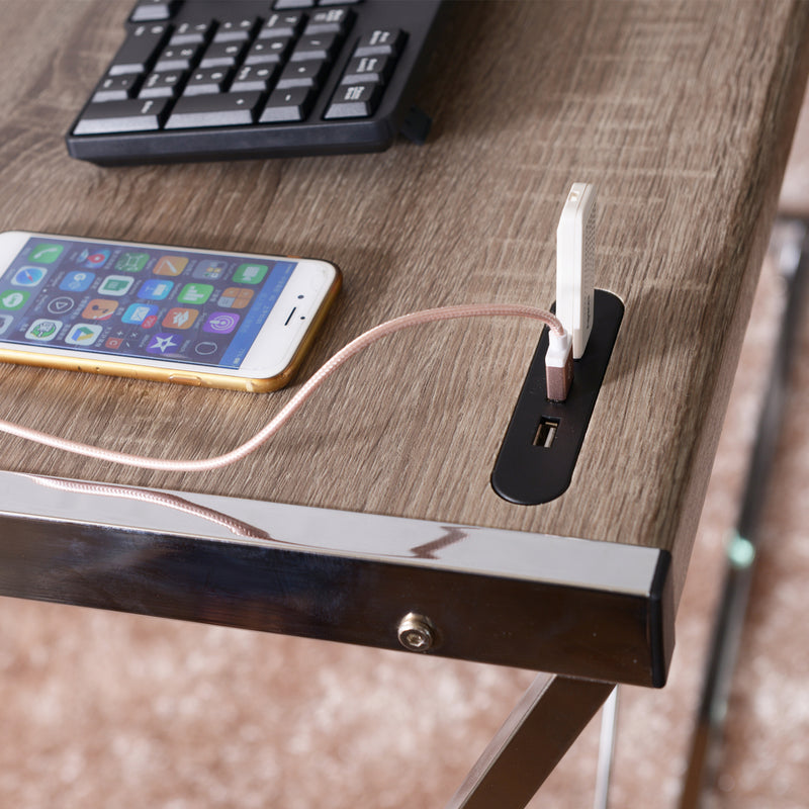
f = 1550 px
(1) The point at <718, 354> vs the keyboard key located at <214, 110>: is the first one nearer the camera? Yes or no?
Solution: yes
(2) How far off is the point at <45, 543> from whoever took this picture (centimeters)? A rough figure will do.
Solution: 48
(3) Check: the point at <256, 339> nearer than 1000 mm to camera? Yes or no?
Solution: yes
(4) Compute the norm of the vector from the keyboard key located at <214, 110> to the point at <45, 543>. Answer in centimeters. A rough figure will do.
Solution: 18
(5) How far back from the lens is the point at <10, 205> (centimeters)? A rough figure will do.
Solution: 58
